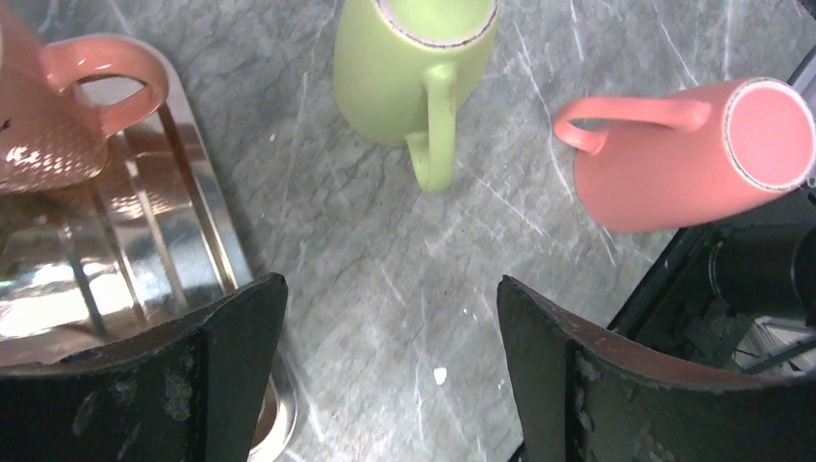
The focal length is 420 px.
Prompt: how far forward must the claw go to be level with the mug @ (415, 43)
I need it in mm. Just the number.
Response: 87

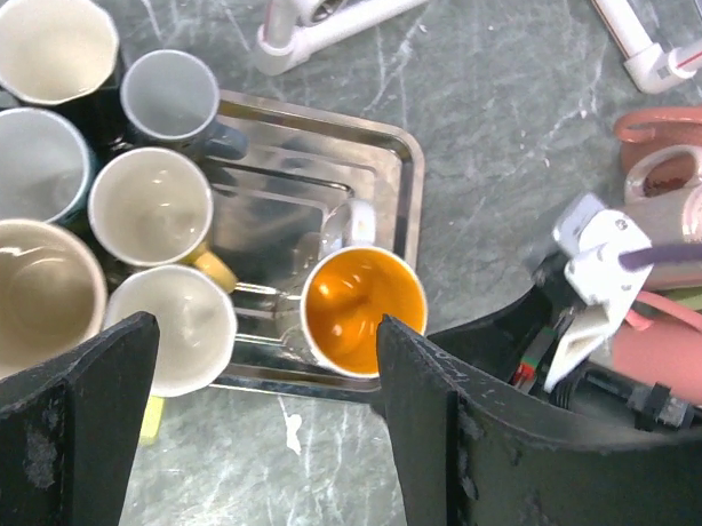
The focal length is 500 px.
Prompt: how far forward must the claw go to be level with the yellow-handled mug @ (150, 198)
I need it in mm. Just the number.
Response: 199

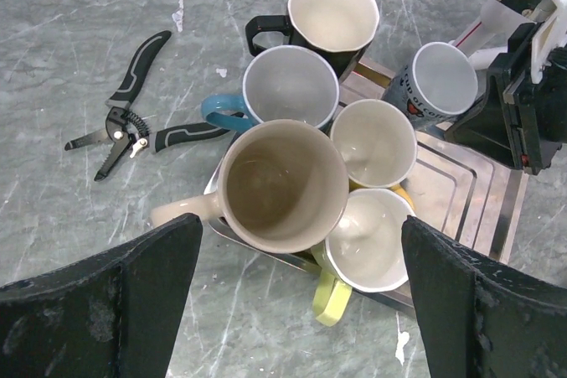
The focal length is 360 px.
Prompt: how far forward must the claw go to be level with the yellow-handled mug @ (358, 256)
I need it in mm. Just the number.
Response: 55

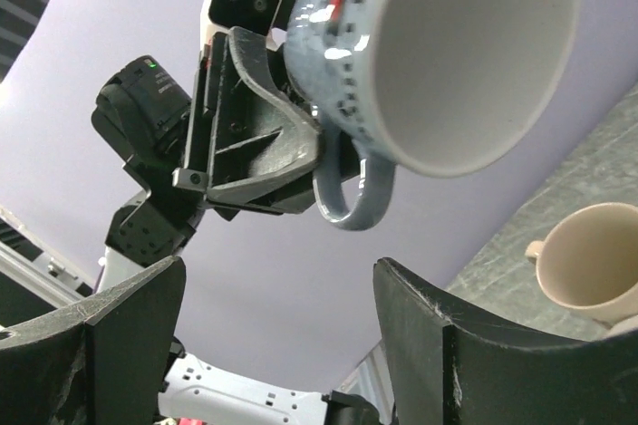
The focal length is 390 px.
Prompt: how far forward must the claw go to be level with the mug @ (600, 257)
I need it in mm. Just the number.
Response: 110

